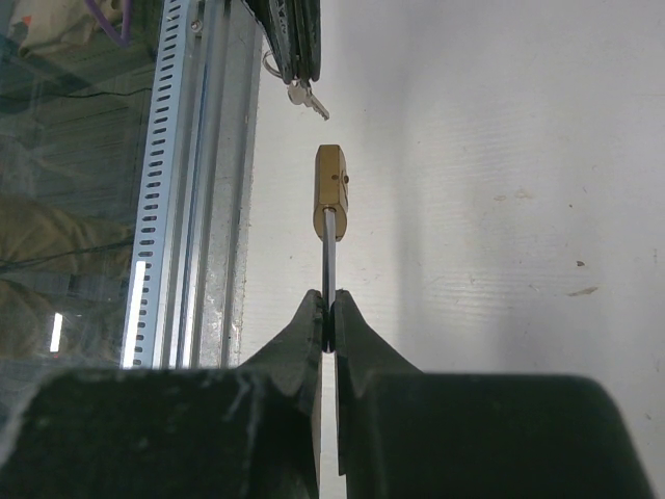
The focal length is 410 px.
In this picture, how far from the camera is the small brass padlock at (333,192)? No need to be exact. Tell me briefly.
=> Looks like 140mm.
quick q: the spot at pixel (314,42) farther from cam than the spot at pixel (112,337)?
=> No.
is the spot at pixel (277,32) behind the thin silver key at (307,98) depth-wise
=> No.
What distance separates the spot at pixel (267,204) from the camera? No need to be exact. Answer in a sentence.
=> The spot at pixel (267,204) sits about 323mm away.
